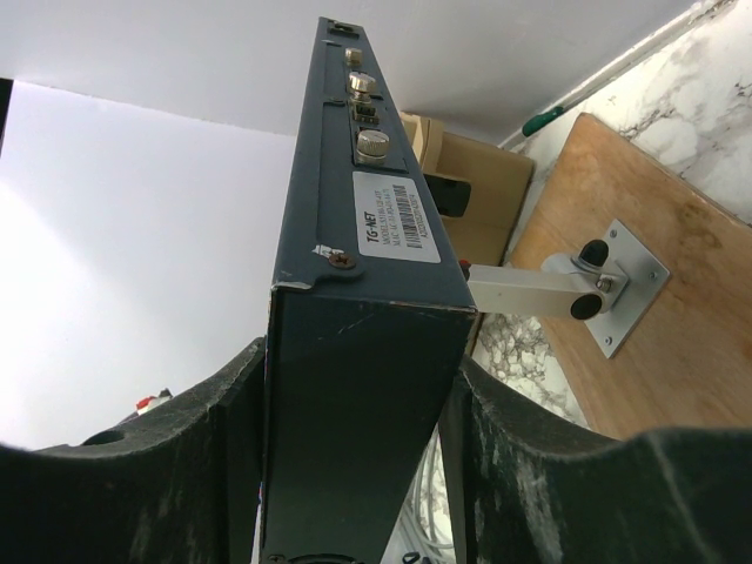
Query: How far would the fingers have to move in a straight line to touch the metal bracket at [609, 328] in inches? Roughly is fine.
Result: About 14 in
